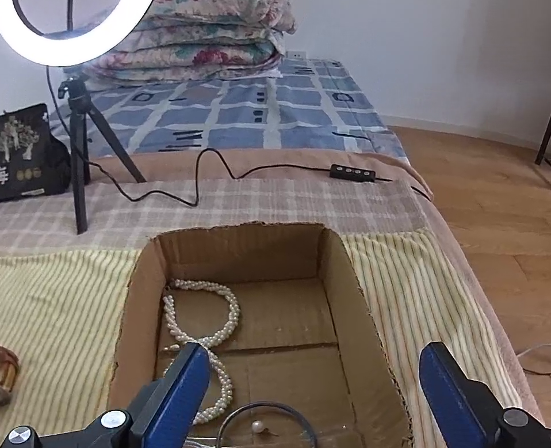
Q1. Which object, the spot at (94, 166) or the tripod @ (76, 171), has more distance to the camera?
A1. the spot at (94, 166)

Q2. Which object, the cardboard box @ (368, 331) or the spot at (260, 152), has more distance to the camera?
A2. the spot at (260, 152)

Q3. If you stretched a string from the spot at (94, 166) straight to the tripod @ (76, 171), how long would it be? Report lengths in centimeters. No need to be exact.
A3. around 16 centimeters

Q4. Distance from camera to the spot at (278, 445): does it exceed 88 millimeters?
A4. yes

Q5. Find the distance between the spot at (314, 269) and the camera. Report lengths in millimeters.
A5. around 335 millimeters

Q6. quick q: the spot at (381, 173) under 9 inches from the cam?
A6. no

